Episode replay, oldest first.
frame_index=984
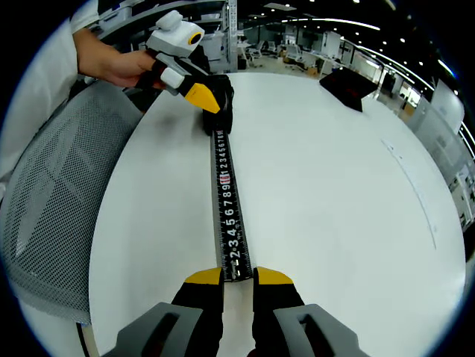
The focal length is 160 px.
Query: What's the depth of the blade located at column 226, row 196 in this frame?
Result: 15.6 cm
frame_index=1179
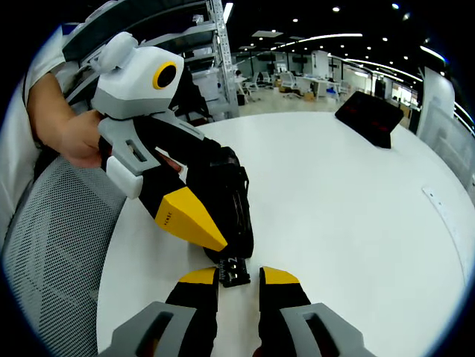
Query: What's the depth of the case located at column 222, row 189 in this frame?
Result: 12.7 cm
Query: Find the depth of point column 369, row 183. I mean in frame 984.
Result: 17.5 cm
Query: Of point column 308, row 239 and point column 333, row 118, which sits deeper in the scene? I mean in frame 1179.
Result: point column 333, row 118
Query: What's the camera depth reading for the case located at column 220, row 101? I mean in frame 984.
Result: 21.0 cm
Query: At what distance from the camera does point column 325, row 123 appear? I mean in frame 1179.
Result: 40.1 cm
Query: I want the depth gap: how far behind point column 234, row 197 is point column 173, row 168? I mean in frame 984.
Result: 4.2 cm
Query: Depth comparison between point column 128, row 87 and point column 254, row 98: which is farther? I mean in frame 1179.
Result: point column 254, row 98
